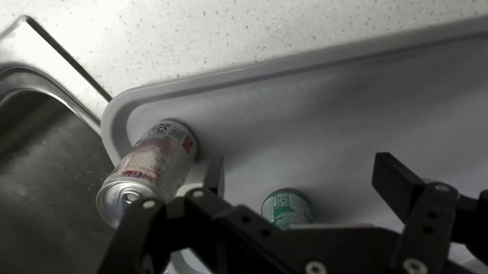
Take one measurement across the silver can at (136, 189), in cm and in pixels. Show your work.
Physical span: about 11.0 cm
Opposite edges: (107, 223), (188, 129)
Apparent span = sqrt((188 - 107)^2 + (223 - 129)^2) = 124 px
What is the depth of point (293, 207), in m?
0.293
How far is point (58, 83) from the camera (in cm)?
28.5
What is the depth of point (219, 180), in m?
0.129
